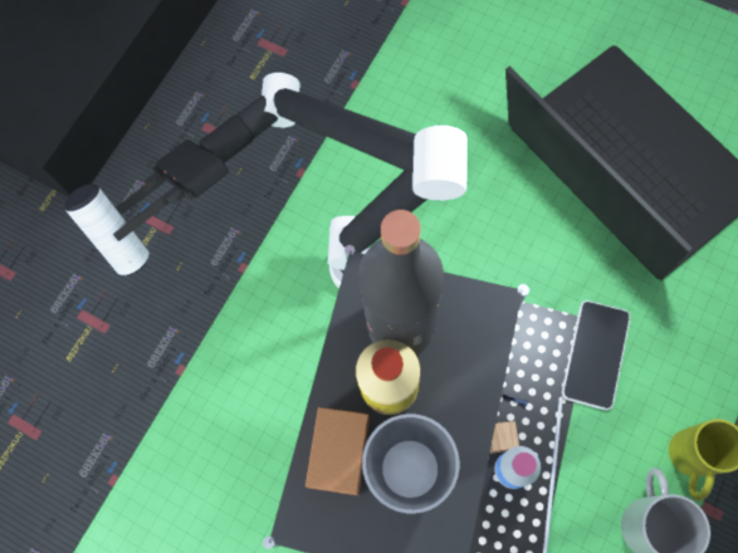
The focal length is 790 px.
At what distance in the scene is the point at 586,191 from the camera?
3.882 ft

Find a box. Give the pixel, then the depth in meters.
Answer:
(337,451), 0.807 meters

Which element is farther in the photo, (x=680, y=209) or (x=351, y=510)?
(x=680, y=209)

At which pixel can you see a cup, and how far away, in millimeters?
(410, 464), 833 millimeters

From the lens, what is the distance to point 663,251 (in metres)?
1.080

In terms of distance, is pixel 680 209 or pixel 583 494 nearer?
pixel 583 494

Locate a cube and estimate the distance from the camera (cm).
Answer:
(504, 438), 110.9 cm

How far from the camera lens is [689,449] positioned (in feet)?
3.438

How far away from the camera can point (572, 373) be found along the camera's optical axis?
116.0 cm

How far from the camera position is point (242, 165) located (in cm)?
198.6

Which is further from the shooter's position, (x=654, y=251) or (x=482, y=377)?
(x=654, y=251)

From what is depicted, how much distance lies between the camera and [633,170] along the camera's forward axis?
1.246 metres

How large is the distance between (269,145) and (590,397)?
114.3 centimetres

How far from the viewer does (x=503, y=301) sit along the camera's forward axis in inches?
34.87

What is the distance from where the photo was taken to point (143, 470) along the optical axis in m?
1.153

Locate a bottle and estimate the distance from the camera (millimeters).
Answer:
(401, 283), 661 millimeters

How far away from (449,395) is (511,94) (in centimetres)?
50.2

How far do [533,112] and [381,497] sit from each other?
615 millimetres

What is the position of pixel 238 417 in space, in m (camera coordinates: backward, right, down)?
(-1.170, -0.193, 0.209)

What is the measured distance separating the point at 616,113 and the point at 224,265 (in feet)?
3.303

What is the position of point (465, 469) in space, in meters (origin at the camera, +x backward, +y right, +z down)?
(-0.833, 0.101, 0.202)
